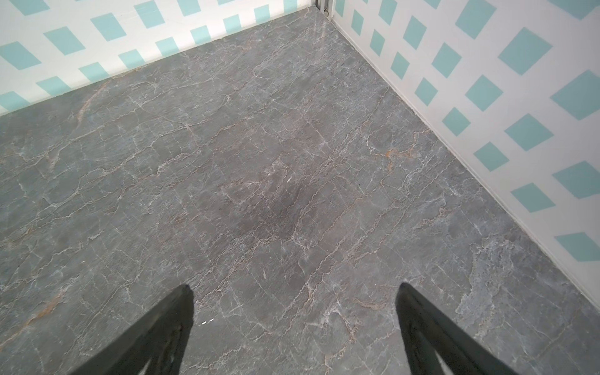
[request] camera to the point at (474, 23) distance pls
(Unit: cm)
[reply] 22.9 cm
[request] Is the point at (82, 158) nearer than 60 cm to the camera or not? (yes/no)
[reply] Yes
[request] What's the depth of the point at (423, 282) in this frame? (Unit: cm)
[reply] 20.6 cm
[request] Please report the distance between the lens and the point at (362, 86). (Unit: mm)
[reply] 309 mm
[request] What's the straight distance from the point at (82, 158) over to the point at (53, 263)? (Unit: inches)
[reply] 4.7 in
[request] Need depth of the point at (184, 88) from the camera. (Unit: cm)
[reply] 31.2 cm
